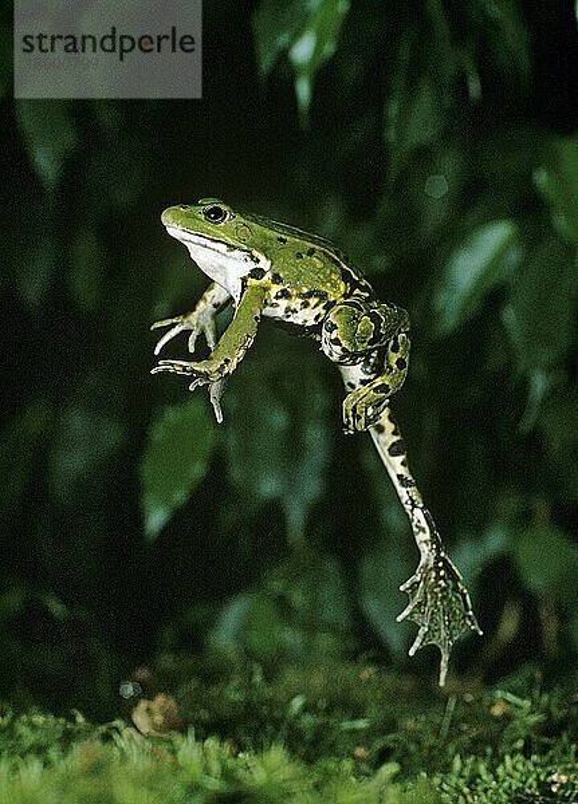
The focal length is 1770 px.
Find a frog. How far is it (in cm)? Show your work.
Position in the image: (341, 335)
Opposite edges: (208, 198), (478, 633)
Size in the image = √((478 - 208)² + (633 - 198)²) = 512 px
True size ≈ 16.0 cm
Depth = focal length × true size / size in the image = 1770 × 16.0 / 512 = 55.3 cm
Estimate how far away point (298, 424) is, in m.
0.802
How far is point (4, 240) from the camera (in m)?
0.810
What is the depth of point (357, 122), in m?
0.761
